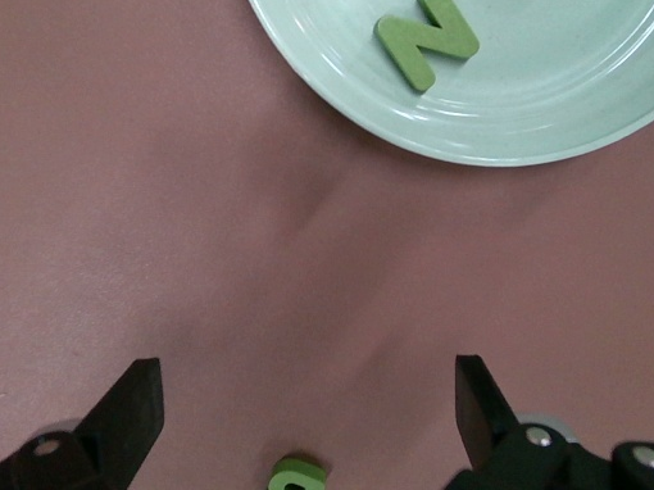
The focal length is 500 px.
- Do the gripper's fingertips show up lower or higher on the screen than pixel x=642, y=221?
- In the photo, the gripper's fingertips appear lower than pixel x=642, y=221.
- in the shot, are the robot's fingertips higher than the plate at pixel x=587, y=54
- No.
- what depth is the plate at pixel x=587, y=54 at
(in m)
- Maybe 0.195 m.
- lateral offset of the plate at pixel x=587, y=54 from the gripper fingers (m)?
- Estimate: 0.109 m right.
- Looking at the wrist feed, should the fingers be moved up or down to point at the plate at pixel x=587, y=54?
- Camera frame says up.
